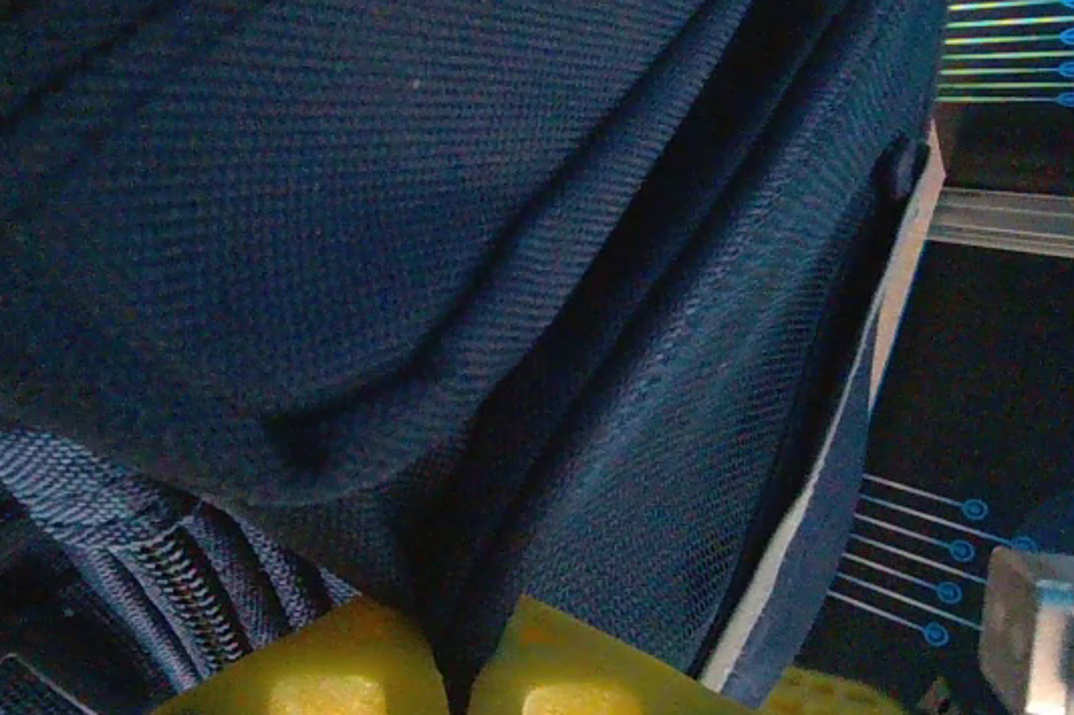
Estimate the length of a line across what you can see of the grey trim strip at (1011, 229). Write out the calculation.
Actual size ≈ 4.8 cm
Edge pixels: (1009, 250), (1016, 195)
Size in the image = √((1016 − 1009)² + (250 − 195)²) = 55 px
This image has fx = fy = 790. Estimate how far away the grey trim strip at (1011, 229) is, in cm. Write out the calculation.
Depth = focal length × actual size / size in the image = 790 × 4.8 / 55 = 68.9 cm
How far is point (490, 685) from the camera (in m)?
0.069
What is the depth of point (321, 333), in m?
0.081
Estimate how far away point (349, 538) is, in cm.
8.2
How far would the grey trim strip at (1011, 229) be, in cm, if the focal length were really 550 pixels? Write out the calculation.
Depth = focal length × actual size / size in the image = 550 × 4.8 / 55 = 48.0 cm
